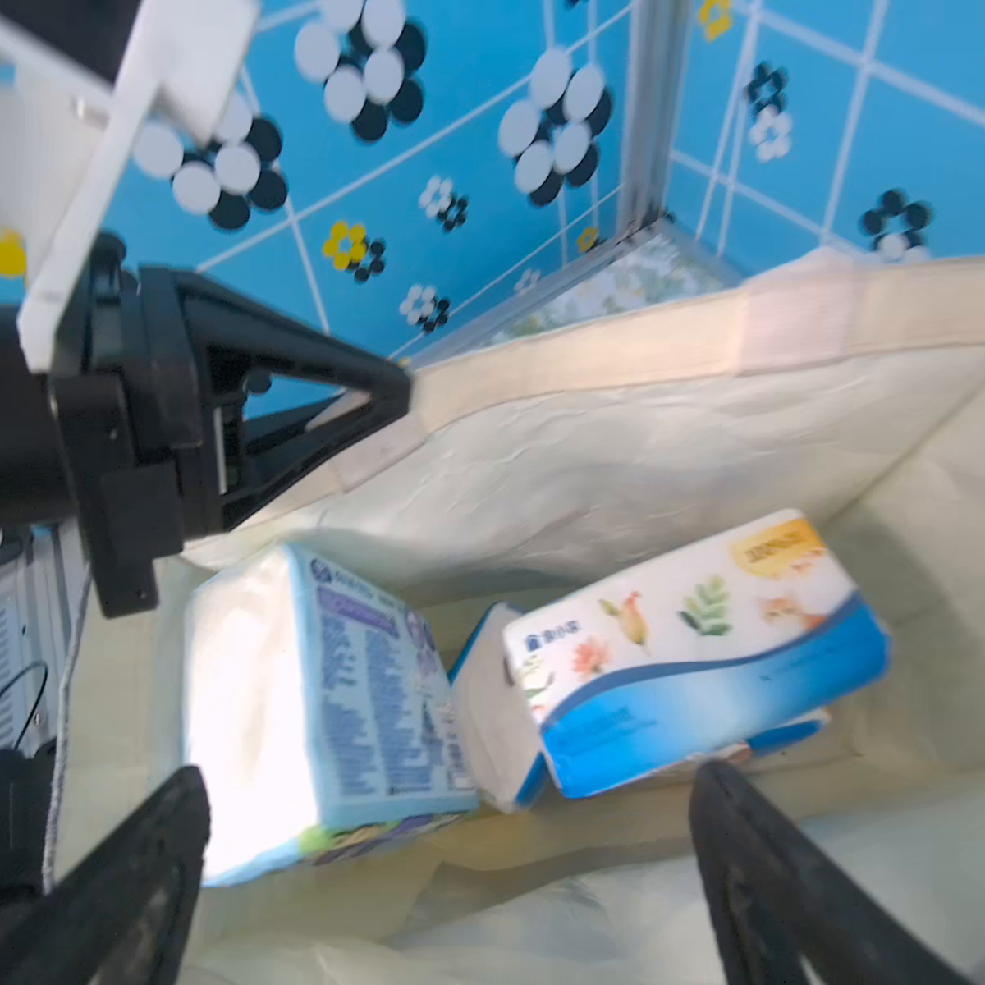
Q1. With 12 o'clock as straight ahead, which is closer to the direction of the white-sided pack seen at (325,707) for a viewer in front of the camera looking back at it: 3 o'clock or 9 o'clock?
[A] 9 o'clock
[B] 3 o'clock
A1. B

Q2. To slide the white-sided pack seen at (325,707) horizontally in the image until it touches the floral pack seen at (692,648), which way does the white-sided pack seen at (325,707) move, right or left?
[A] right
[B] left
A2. A

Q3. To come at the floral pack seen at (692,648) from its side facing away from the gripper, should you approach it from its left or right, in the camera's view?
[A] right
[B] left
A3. A

